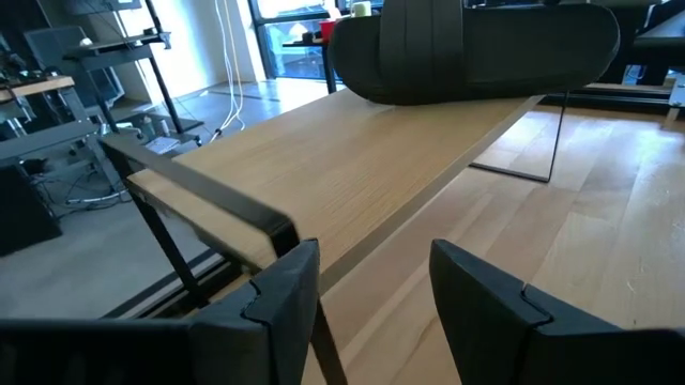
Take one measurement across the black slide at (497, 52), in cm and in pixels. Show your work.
Actual span ~ 23.9 cm
Edge pixels: (331, 52), (615, 52)
Span in the image = 615 - 331 = 284 px
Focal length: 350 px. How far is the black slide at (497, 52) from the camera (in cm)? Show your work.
Distance = focal length * actual span / span in the image = 350 * 23.9 / 284 = 29.5 cm
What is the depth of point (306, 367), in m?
0.26
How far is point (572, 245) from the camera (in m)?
0.34
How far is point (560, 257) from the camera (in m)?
0.33
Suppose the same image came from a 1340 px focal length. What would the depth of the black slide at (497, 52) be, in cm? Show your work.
Distance = focal length * actual span / span in the image = 1340 * 23.9 / 284 = 112.8 cm
